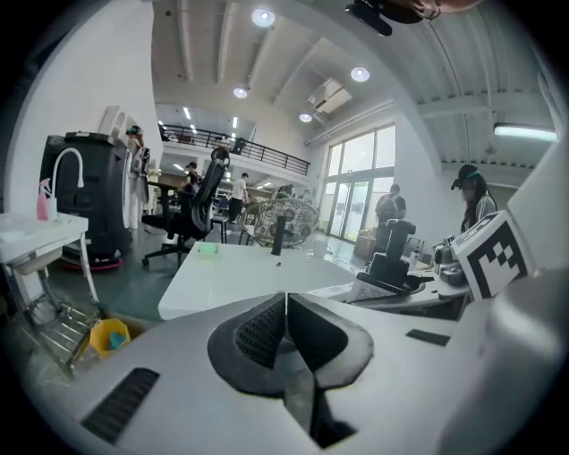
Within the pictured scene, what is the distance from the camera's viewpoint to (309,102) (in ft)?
14.136

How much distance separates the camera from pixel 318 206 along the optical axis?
588.5cm

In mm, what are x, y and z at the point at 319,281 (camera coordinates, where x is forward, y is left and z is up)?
(450, -125, -190)

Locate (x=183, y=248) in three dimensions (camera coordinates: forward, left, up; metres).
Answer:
(1.112, 0.962, -0.206)

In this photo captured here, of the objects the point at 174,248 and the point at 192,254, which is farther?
the point at 174,248

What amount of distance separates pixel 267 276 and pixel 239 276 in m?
0.089

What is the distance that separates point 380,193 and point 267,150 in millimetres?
4922

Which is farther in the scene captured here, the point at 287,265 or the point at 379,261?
the point at 287,265

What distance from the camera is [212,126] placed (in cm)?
454.6

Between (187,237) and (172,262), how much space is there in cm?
32.7

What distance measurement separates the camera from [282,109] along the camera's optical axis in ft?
16.195

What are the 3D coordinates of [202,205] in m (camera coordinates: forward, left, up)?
(1.072, 0.717, 0.196)

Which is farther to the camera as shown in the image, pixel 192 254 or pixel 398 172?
pixel 398 172

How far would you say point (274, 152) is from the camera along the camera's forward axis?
18.795 ft

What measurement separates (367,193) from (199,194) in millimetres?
4758

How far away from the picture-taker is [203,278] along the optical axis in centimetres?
29.8

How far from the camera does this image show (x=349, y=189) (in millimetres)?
4742

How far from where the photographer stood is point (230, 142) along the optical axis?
16.664ft

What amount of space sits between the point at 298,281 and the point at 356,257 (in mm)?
2981

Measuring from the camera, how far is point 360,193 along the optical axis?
4329 millimetres

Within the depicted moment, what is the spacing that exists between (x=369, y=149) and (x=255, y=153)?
4604mm

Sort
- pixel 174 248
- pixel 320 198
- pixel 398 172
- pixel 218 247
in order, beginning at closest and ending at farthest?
pixel 218 247 → pixel 174 248 → pixel 398 172 → pixel 320 198

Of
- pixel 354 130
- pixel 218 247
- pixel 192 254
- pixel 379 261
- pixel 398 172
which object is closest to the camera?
pixel 379 261
